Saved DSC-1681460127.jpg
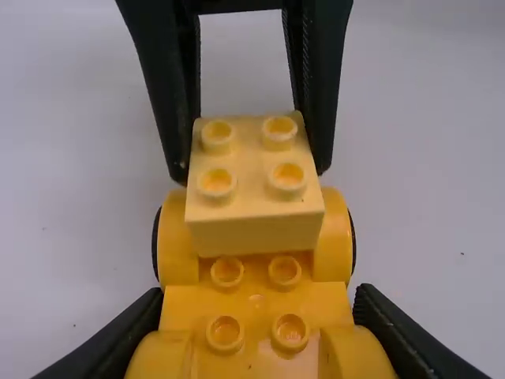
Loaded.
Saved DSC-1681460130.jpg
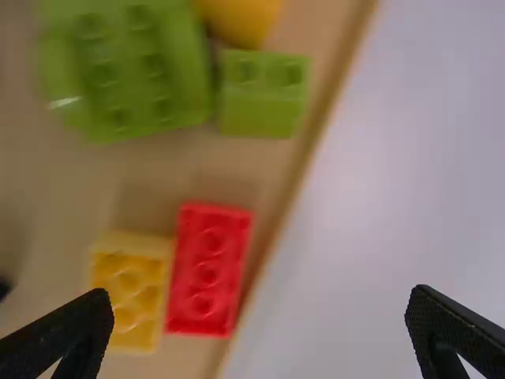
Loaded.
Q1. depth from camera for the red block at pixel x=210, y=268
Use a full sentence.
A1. From the lens, the red block at pixel x=210, y=268 is about 14.9 cm away.

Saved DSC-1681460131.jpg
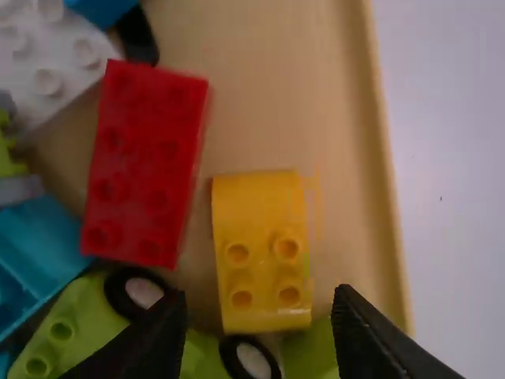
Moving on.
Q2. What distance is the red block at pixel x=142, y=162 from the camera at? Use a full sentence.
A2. The depth at the red block at pixel x=142, y=162 is 9.9 cm.

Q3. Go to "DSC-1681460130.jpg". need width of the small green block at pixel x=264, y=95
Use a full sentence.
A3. The width across the small green block at pixel x=264, y=95 works out to 3.4 cm.

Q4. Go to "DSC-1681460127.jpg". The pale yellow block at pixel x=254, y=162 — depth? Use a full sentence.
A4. Along the camera's viewing axis, the pale yellow block at pixel x=254, y=162 is 8.0 cm out.

